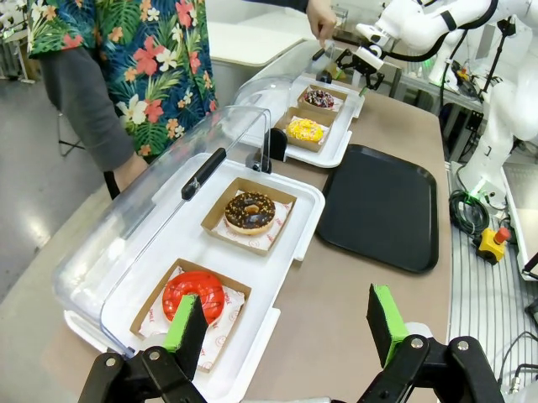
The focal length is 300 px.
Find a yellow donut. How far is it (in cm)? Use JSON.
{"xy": [301, 129], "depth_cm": 74.2}
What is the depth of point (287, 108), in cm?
76.0
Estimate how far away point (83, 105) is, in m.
0.421
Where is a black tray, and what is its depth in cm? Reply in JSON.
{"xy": [380, 213], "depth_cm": 61.8}
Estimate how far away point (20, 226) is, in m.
1.478
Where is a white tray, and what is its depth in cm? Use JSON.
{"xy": [181, 238], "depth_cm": 52.9}
